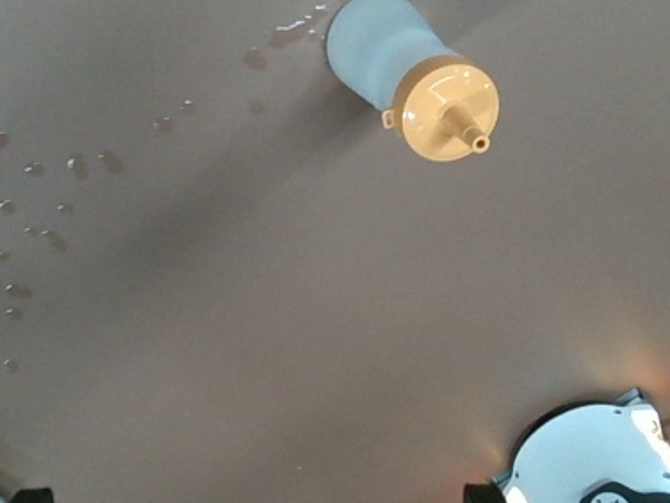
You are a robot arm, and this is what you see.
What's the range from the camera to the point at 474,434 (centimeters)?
Approximately 72 centimeters
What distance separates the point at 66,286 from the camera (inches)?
Approximately 21 inches
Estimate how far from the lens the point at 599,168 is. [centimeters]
Approximately 59 centimeters
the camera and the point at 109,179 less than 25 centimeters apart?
No
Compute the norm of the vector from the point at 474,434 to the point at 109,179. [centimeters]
Approximately 45 centimeters
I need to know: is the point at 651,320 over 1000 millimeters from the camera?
No
